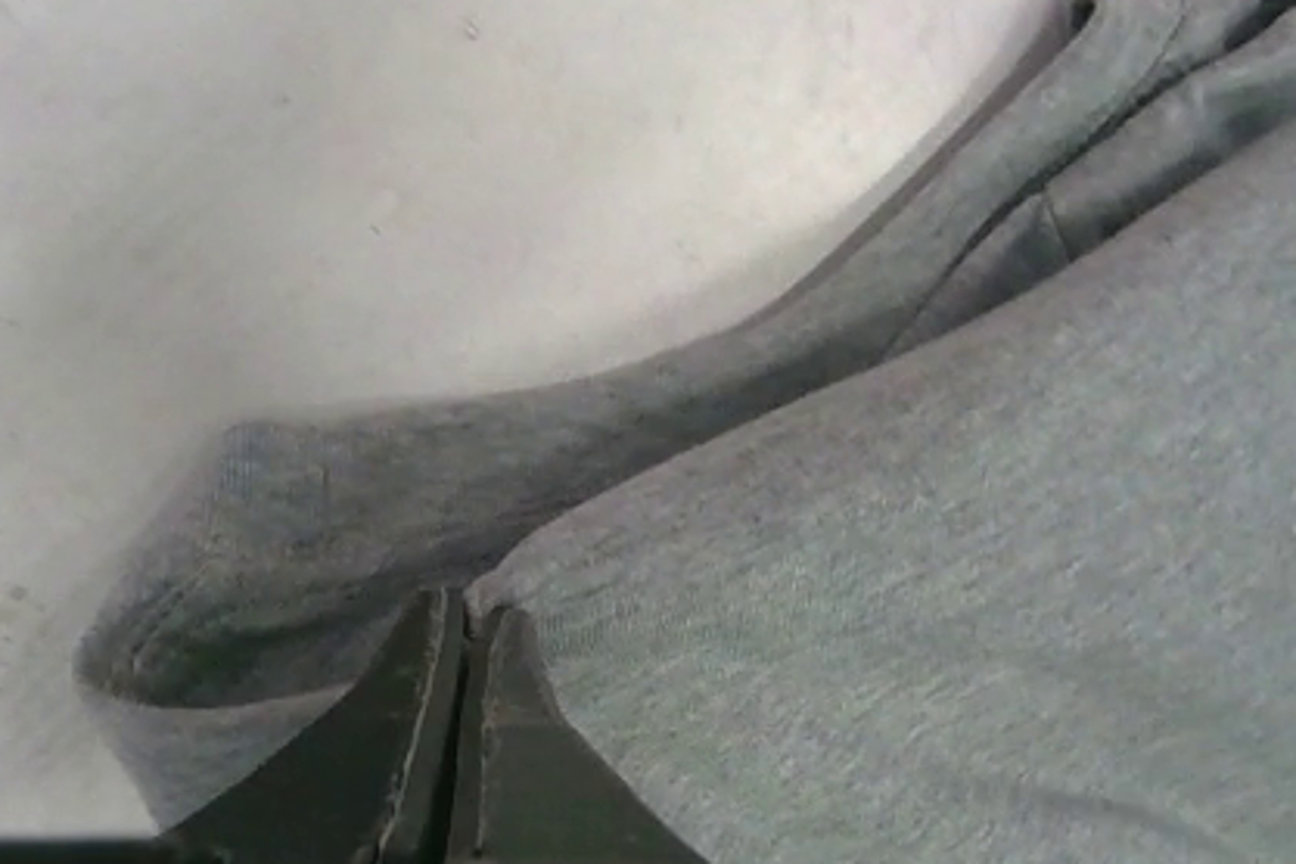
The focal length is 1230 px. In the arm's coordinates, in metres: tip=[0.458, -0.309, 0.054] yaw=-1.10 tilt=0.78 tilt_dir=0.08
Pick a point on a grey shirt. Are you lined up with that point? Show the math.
Grey shirt: at (1017, 570)
Going straight down, the gripper lands at: (403, 570)
Error right in the picture ≈ 0.099 m
Error up in the picture ≈ -0.004 m
Picture right, in the arm's axes = (cos(yaw), sin(yaw)) = (cos(-1.10), sin(-1.10)) = (0.454, -0.891)
Picture up, in the arm's axes = (-sin(yaw), cos(yaw)) = (0.891, 0.454)
Move = error right × picture right + error up × picture up = 0.099 × (0.454, -0.891) + (-0.004) × (0.891, 0.454) = (0.041, -0.090) m
New position = tip + move = (0.458, -0.309) + (0.041, -0.090) = (0.499, -0.399) m
Length of the move = √(0.041² + (-0.090)²) = 0.099 m
Lined up (within 0.02 m)? 0.099 ≥ 0.02, so no
